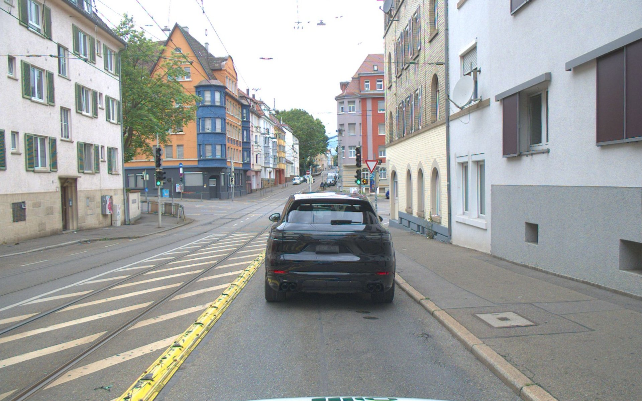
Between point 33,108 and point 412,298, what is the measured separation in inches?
830

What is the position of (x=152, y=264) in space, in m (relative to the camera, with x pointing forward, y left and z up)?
(13.76, 4.43, -1.64)

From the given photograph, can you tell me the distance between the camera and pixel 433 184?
20.3m

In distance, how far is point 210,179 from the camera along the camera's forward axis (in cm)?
7243

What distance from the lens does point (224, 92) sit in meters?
72.0

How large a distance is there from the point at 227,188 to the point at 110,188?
44.5m

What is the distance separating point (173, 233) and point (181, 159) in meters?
46.1

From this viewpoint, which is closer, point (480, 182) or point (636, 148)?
point (636, 148)

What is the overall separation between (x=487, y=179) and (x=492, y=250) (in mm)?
1743

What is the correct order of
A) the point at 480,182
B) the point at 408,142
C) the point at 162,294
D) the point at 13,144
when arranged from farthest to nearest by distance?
the point at 408,142 > the point at 13,144 > the point at 480,182 > the point at 162,294

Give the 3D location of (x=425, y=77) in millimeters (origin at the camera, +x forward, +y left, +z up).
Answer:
(21318, -3905, 4531)

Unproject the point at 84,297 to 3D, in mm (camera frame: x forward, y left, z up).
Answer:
(9079, 4071, -1603)

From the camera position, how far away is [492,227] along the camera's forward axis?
44.8 ft

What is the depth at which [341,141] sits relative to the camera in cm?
7003

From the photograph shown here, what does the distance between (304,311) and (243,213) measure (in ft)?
130

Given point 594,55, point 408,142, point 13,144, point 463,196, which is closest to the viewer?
point 594,55

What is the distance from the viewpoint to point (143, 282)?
10.5 meters

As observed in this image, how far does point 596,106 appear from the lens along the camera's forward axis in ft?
27.5

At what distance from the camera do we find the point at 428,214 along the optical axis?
21198 millimetres

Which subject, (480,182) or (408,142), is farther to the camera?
(408,142)

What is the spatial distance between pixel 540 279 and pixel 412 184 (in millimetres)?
16307

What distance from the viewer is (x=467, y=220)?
51.5 feet

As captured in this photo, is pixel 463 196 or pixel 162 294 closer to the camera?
pixel 162 294
